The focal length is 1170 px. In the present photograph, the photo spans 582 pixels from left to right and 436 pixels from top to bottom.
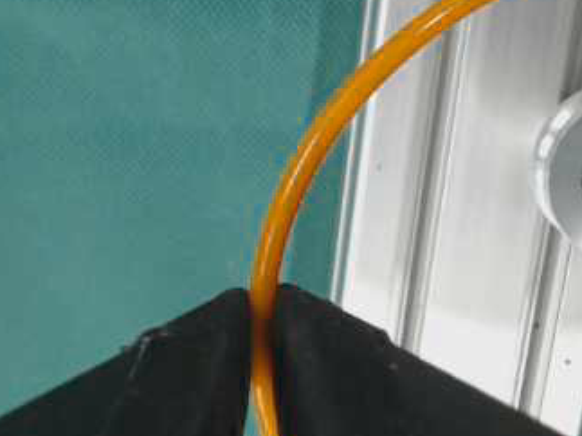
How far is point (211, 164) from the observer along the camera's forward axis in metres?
0.28

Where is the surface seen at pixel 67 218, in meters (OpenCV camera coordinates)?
(-0.055, 0.000, 0.286)

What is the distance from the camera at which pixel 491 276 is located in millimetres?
266

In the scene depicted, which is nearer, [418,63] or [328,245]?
[418,63]

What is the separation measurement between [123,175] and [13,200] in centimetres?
2.8

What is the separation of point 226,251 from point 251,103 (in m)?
0.04

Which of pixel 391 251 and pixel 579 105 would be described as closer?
pixel 579 105

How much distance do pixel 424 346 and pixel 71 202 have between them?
92mm

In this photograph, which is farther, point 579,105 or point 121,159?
point 121,159

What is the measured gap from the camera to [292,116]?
282mm

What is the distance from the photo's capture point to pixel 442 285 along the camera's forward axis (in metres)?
0.27

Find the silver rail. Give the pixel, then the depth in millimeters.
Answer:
(487, 98), 254 millimeters

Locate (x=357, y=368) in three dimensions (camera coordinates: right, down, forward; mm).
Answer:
(6, 14, 111)

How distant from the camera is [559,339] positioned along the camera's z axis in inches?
10.64

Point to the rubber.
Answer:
(314, 134)

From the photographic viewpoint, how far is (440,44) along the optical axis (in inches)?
9.97

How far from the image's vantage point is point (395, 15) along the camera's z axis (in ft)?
0.82

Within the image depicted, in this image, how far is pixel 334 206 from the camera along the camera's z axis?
290 mm
